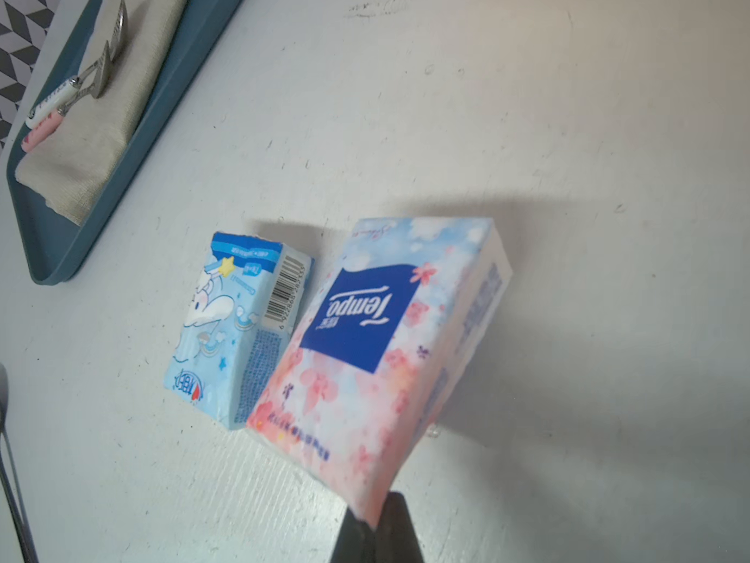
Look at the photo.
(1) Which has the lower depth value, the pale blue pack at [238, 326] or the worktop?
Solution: worktop
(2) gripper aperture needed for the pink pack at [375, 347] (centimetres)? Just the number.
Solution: 4.5
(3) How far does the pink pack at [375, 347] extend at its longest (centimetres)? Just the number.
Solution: 6.9
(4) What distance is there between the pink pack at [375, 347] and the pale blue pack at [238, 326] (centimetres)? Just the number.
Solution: 7.7
